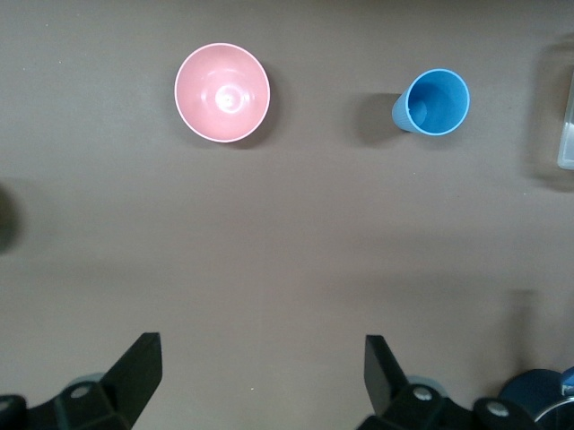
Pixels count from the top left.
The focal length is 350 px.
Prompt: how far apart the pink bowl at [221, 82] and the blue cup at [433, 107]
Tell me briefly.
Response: Looks like 0.32 m.

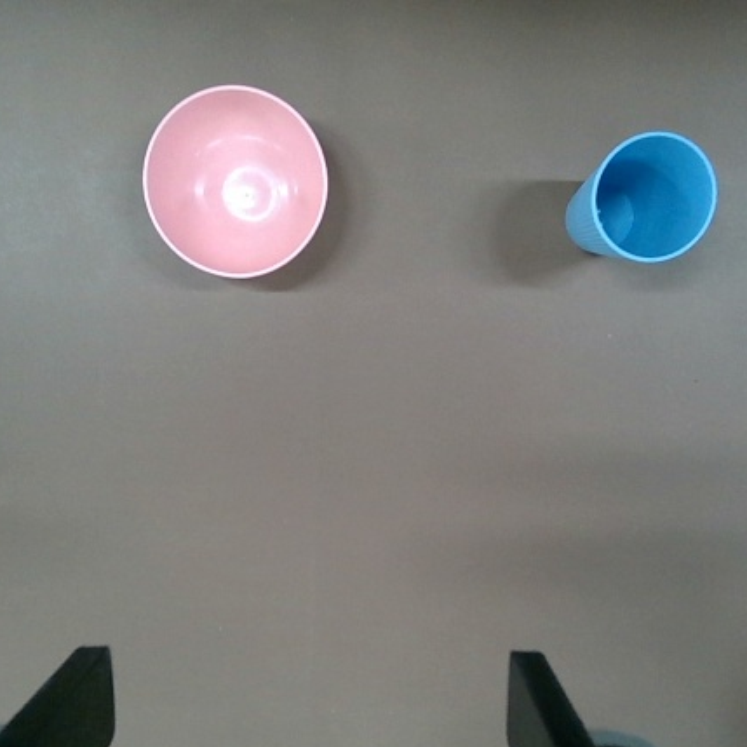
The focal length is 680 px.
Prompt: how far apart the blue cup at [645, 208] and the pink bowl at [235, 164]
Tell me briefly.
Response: Looks like 0.32 m.

